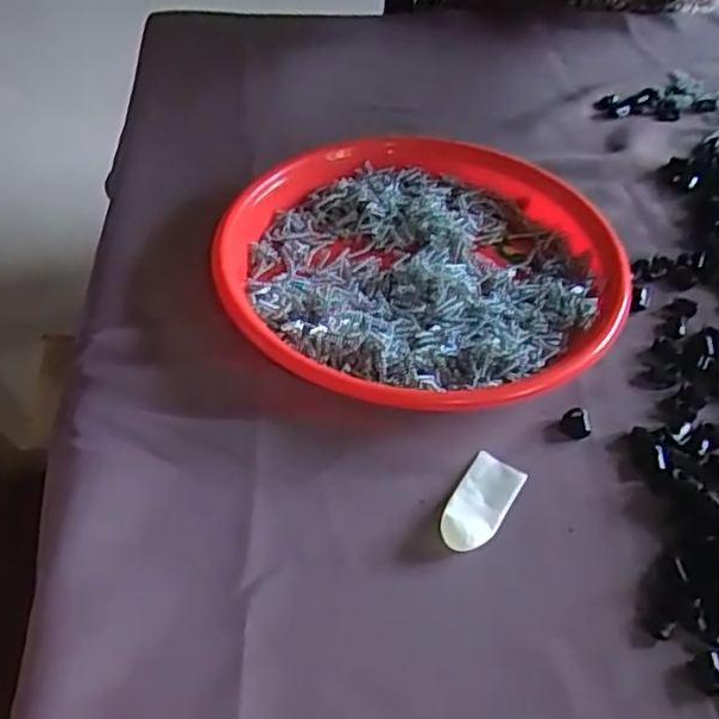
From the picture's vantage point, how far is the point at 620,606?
0.330 metres

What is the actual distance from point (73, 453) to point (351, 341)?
6.00 inches

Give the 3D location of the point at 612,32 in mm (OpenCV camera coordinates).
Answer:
(231, -298, 688)

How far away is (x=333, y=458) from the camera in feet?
1.224

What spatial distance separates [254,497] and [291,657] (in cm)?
7.7

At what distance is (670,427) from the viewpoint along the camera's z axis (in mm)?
392

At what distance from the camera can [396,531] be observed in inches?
13.83

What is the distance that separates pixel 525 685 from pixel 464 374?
0.497ft

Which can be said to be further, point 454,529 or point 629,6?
point 629,6

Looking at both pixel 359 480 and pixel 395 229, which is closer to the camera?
pixel 359 480

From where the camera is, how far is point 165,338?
1.406 ft

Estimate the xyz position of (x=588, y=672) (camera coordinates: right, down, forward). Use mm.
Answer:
(94, 127, 312)

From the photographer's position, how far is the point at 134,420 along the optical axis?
387 mm

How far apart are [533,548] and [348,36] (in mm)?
542

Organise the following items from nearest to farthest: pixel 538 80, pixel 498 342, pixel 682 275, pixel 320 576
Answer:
pixel 320 576, pixel 498 342, pixel 682 275, pixel 538 80

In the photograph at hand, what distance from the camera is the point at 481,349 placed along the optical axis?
0.406m

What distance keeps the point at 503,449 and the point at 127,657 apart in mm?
197

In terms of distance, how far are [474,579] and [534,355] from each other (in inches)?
4.95

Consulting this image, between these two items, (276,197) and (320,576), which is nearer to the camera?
(320,576)

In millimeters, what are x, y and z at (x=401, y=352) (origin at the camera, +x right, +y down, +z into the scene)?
(22, -4, 407)

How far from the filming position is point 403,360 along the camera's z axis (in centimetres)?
40.4

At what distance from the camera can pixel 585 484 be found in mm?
372

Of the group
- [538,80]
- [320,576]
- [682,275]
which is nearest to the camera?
[320,576]
